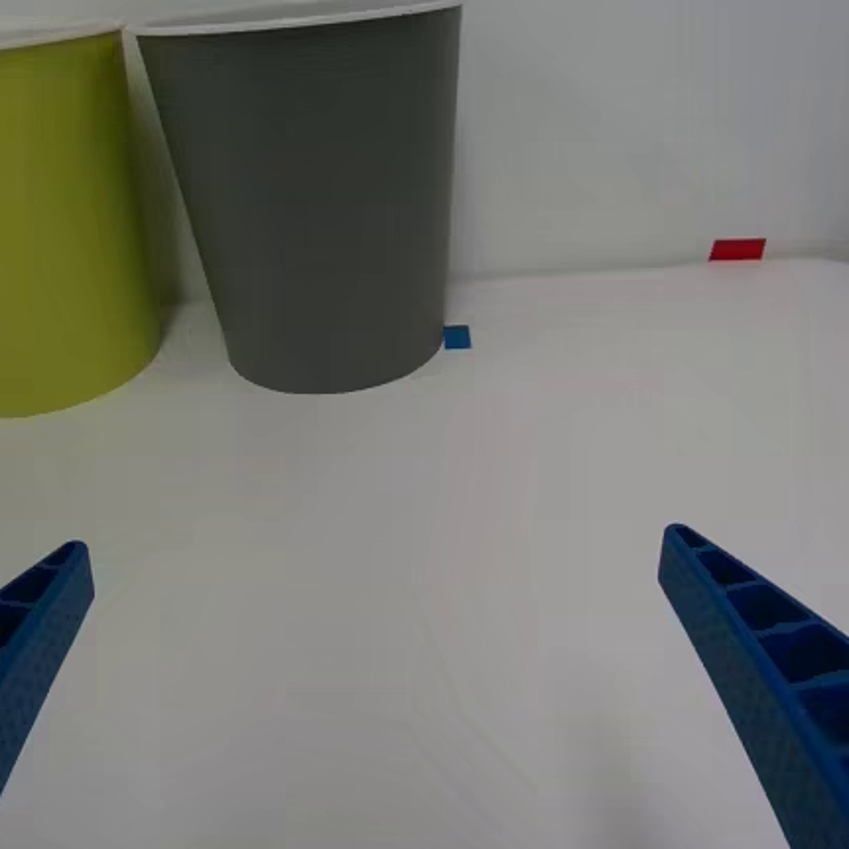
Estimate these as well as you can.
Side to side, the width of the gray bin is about 17 cm.
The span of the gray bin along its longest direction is 29 cm.
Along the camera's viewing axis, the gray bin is 45 cm out.
